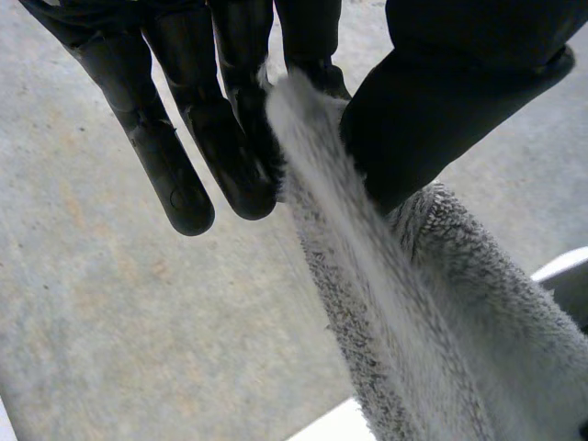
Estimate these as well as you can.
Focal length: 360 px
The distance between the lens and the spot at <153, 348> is 67.7 cm.
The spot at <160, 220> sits 72.7 cm from the camera.
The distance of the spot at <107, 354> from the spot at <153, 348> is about 8.1 cm.
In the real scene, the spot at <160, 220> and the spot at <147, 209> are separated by 3.3 cm, point to point.
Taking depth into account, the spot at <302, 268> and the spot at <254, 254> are 10.5 cm apart.
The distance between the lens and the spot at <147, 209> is 72.8 cm.
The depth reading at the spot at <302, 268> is 76.5 cm.
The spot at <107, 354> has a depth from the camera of 66.0 cm.
